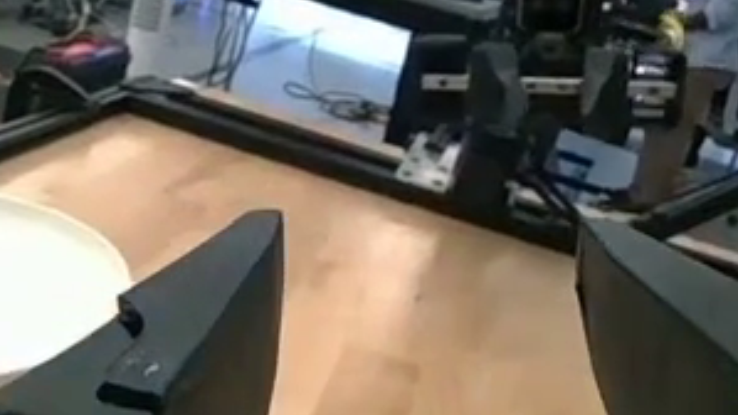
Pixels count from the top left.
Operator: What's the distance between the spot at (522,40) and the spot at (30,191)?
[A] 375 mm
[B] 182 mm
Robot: [A] 375 mm
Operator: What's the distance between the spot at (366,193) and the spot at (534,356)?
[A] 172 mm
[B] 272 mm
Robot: [B] 272 mm
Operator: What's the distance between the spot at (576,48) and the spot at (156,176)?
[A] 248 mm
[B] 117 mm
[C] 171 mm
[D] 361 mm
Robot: [D] 361 mm
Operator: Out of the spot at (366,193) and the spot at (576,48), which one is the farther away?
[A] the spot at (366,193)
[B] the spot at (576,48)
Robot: [A] the spot at (366,193)
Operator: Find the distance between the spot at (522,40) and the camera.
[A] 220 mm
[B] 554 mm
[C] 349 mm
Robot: [B] 554 mm
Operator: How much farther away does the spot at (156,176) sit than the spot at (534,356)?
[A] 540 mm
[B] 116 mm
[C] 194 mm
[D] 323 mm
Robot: [B] 116 mm
